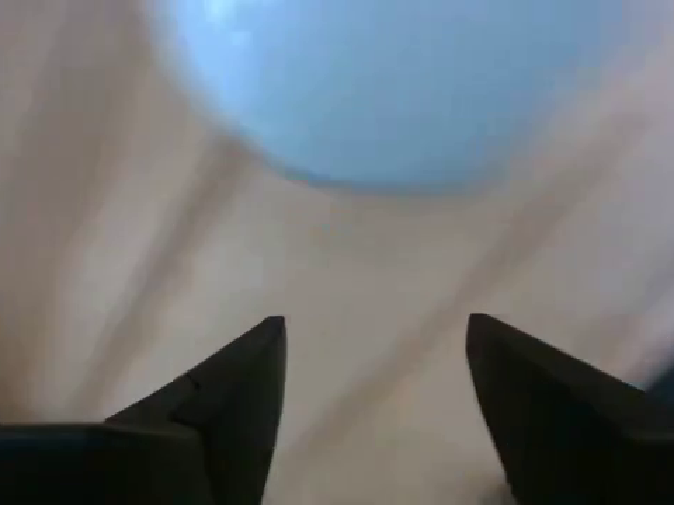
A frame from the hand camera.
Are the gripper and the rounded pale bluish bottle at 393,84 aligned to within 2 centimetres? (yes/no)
no
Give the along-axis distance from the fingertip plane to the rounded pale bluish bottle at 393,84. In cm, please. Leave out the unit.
3.4
